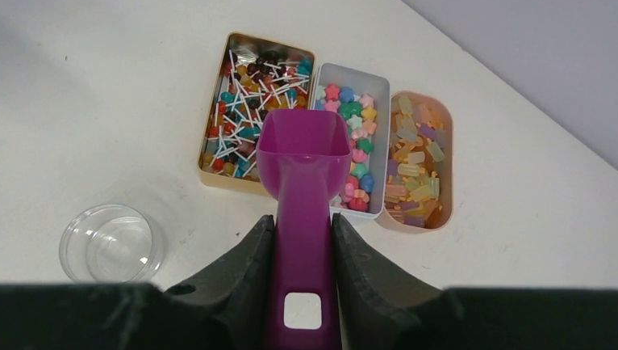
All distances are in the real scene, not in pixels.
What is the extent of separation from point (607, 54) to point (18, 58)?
0.76 m

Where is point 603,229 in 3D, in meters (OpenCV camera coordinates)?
(0.460, 0.084, 0.540)

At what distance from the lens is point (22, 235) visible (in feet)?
1.18

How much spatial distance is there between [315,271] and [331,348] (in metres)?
0.03

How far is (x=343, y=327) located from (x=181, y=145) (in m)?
0.38

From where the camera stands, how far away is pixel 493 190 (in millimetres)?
516

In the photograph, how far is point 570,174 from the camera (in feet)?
1.83

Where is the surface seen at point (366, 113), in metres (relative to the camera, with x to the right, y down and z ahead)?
(0.079, -0.084, 0.482)

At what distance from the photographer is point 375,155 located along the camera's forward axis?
18.00 inches

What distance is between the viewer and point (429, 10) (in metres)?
0.57

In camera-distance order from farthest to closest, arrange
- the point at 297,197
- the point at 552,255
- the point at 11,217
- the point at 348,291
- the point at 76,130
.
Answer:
1. the point at 552,255
2. the point at 76,130
3. the point at 11,217
4. the point at 297,197
5. the point at 348,291

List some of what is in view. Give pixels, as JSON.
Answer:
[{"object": "scoop", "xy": [302, 156]}]

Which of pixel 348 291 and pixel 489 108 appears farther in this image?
pixel 489 108

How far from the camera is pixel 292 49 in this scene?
45.1 centimetres

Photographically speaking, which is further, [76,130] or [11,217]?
[76,130]

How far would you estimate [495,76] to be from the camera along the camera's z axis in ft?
1.92

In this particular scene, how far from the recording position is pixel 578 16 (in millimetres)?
458

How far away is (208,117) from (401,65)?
316 mm
